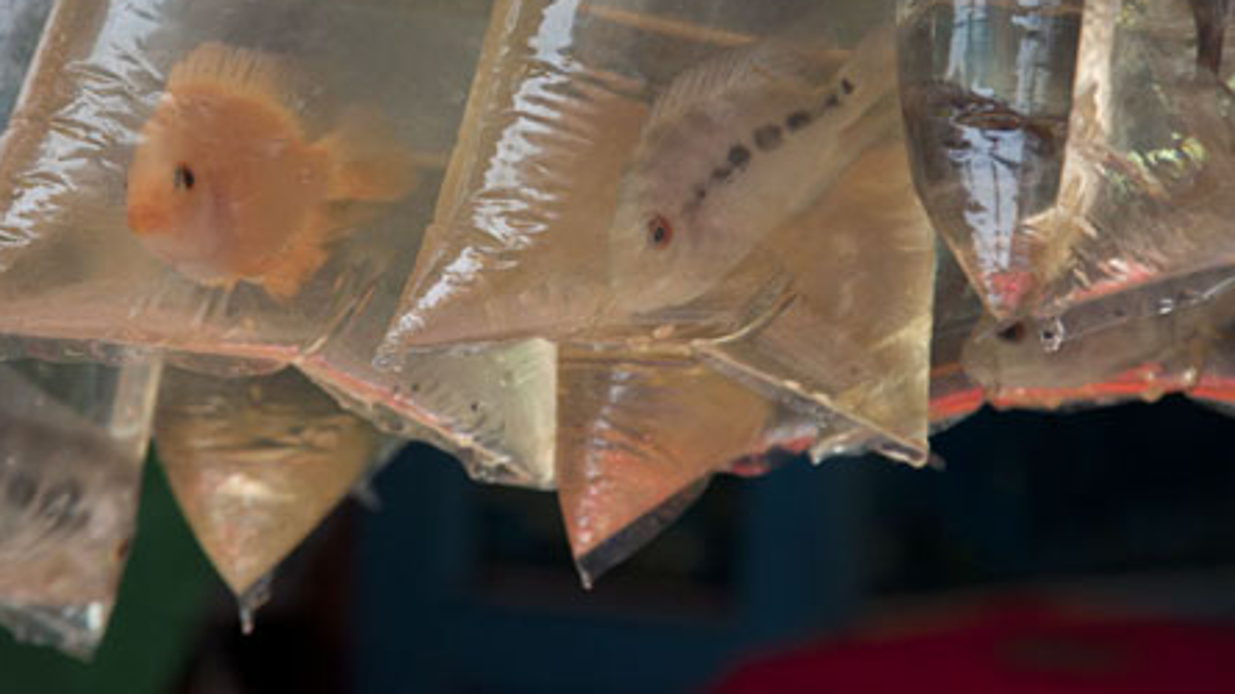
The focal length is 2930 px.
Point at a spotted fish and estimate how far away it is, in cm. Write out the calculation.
Location: (736, 165)
Edge pixels: (611, 273), (889, 31)
Size in pixels = sqrt((889 - 611)^2 + (273 - 31)^2) = 369 px
Actual size ≈ 9.5 cm
Distance from the camera = focal length * actual size / size in pixels = 2930 * 9.5 / 369 = 75.4 cm
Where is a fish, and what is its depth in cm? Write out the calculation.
Location: (253, 173)
Edge pixels: (131, 167), (414, 181)
Size in pixels = sqrt((414 - 131)^2 + (181 - 167)^2) = 283 px
Actual size ≈ 7.7 cm
Distance from the camera = focal length * actual size / size in pixels = 2930 * 7.7 / 283 = 79.7 cm
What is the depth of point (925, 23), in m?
0.739
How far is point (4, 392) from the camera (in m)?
0.935
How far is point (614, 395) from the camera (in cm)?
84.3
